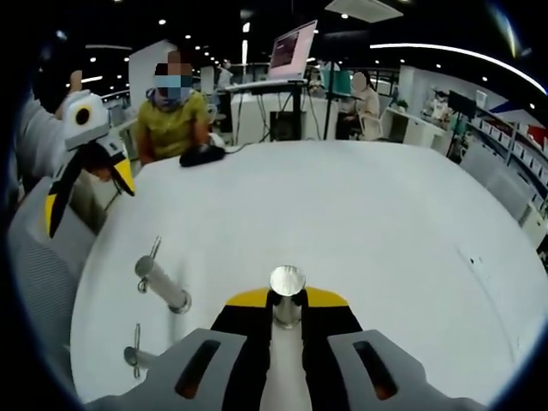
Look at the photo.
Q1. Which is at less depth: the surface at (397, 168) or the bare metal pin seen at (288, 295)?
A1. the bare metal pin seen at (288, 295)

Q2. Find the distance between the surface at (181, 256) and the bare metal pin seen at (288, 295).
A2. 15.1 cm

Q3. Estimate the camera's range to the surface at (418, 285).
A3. 14.9 cm

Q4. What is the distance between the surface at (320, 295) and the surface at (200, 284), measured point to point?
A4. 12.4 cm

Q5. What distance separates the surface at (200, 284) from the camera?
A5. 15.7 cm

